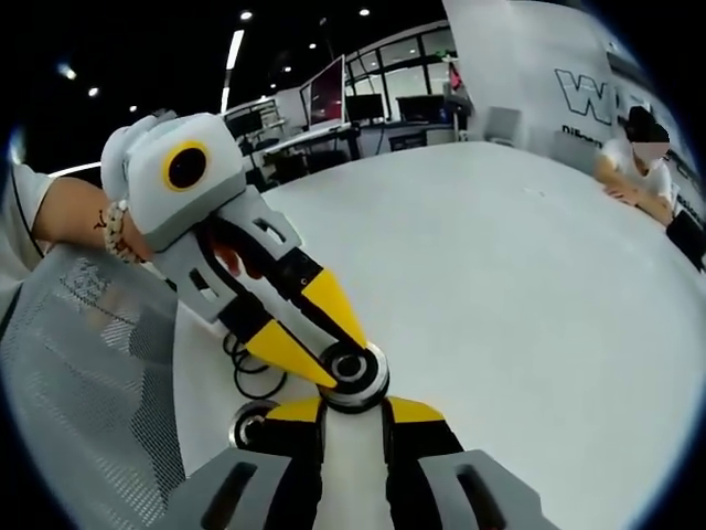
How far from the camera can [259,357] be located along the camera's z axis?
0.101 meters

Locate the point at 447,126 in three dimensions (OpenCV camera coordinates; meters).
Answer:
(0.933, -1.583, 1.837)

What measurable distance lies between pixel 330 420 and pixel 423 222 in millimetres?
237

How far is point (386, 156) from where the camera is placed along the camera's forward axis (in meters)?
0.624

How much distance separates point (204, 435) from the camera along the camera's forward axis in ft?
0.357

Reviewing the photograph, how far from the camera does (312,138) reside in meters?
0.574

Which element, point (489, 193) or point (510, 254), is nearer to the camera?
point (510, 254)

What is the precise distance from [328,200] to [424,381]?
1.102ft

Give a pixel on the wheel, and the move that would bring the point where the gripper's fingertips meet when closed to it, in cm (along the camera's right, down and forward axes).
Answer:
(353, 374), offset (-0.5, -1.2, -0.7)

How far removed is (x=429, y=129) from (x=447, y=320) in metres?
2.336

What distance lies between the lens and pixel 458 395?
11.4cm

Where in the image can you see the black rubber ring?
[381, 389]

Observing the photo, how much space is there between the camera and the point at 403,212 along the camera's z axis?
29.9 centimetres

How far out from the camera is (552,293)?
151 mm

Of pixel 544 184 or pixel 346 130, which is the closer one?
pixel 544 184

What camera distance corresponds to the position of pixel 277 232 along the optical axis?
0.133m

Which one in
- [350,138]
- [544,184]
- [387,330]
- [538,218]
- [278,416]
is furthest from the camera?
[350,138]

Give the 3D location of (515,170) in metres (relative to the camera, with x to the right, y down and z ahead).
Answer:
(0.400, -0.279, 0.429)

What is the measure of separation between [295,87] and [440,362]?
620.5 cm
